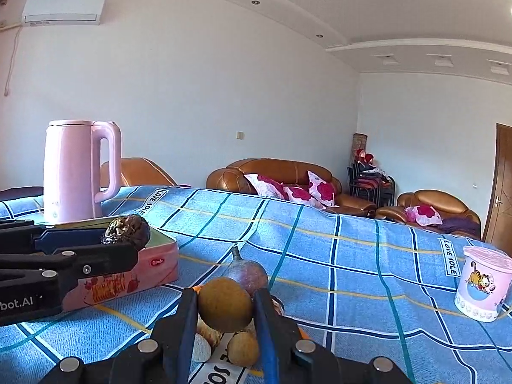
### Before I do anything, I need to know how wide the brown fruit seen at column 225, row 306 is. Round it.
I'd say 0.03 m.

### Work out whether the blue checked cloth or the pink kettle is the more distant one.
The pink kettle is further away.

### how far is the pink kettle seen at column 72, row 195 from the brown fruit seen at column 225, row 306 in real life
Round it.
Roughly 0.48 m.

